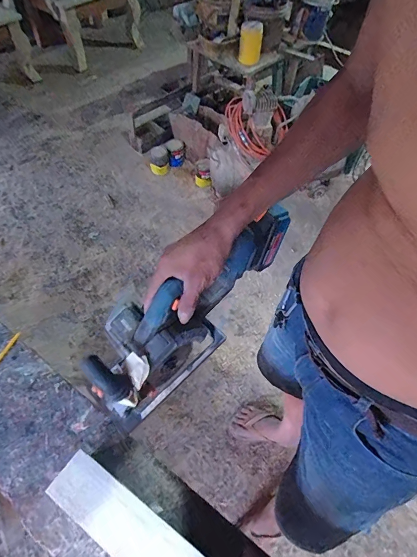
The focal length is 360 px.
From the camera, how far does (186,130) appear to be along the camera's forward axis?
6.558ft

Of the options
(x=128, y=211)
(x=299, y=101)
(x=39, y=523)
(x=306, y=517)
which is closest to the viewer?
(x=39, y=523)

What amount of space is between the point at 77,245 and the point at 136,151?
72.5 cm

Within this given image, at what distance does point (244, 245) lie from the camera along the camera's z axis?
0.549 m

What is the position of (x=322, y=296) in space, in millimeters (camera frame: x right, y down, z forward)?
(133, 21, 414)

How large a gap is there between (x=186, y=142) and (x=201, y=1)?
0.650m

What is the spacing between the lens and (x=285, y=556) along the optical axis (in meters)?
1.101

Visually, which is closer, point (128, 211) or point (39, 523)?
point (39, 523)

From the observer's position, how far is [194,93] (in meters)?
1.993

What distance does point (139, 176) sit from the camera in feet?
6.566

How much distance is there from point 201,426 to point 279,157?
3.607ft

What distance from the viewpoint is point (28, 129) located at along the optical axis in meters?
2.178

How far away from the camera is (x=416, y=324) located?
0.331 m

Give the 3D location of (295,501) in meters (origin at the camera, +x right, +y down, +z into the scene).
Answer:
(0.174, 0.445, 0.718)

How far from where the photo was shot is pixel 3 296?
1557 mm

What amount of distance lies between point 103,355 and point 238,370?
0.552 metres

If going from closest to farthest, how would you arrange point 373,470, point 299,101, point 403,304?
1. point 403,304
2. point 373,470
3. point 299,101

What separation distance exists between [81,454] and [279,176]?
528 millimetres

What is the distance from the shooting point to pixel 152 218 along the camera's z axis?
1843mm

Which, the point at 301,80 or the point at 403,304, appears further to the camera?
the point at 301,80

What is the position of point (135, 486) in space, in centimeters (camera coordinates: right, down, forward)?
(-12.9, 36.4, 62.8)

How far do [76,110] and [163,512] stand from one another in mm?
2435

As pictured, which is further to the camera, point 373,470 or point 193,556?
point 193,556
